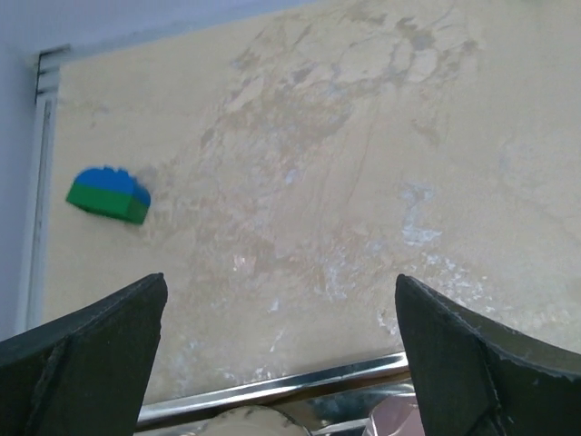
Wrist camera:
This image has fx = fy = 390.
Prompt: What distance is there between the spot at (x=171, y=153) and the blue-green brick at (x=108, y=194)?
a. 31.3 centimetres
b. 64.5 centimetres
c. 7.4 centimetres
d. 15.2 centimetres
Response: c

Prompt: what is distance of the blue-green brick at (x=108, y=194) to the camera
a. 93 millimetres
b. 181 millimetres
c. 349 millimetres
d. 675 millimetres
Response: c

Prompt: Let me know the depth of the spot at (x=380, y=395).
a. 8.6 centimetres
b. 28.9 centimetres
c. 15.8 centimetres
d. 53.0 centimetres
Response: b

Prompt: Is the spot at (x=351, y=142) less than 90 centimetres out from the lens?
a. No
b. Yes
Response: b

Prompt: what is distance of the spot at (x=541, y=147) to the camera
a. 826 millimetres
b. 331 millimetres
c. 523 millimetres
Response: b

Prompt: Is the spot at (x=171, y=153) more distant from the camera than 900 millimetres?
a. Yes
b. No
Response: b

